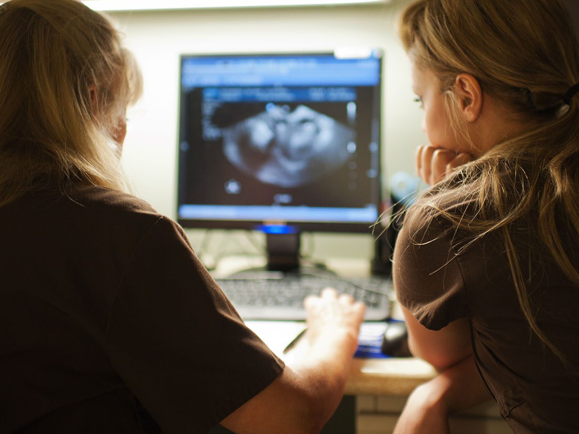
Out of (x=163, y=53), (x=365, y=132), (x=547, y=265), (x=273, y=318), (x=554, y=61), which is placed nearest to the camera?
(x=547, y=265)

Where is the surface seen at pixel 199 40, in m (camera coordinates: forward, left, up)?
(1.74, 0.25, 0.50)

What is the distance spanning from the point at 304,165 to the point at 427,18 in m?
0.60

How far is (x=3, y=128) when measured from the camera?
2.72ft

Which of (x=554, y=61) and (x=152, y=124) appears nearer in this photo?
(x=554, y=61)

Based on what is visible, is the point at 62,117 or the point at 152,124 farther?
the point at 152,124

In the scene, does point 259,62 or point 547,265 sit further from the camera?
point 259,62

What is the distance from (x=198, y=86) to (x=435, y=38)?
766 mm

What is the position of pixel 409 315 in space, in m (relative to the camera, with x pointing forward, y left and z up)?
(0.97, -0.19, -0.16)

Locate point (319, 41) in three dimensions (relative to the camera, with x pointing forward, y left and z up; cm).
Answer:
(167, -8, 48)

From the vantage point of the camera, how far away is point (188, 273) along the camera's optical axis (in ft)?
2.43

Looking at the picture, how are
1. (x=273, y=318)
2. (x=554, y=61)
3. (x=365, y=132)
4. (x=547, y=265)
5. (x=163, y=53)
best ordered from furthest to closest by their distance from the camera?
(x=163, y=53) > (x=365, y=132) > (x=273, y=318) > (x=554, y=61) > (x=547, y=265)

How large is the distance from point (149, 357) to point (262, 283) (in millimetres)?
691

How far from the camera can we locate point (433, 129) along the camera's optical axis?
3.38 feet

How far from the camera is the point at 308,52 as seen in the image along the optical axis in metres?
1.49

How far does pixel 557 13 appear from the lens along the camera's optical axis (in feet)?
2.96

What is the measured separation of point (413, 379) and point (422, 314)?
7.9 inches

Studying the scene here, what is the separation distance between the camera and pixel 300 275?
151 cm

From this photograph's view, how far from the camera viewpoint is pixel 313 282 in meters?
1.42

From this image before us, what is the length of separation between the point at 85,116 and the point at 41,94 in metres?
0.06

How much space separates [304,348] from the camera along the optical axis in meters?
1.07

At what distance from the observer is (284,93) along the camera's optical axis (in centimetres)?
152

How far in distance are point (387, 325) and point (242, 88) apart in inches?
28.1
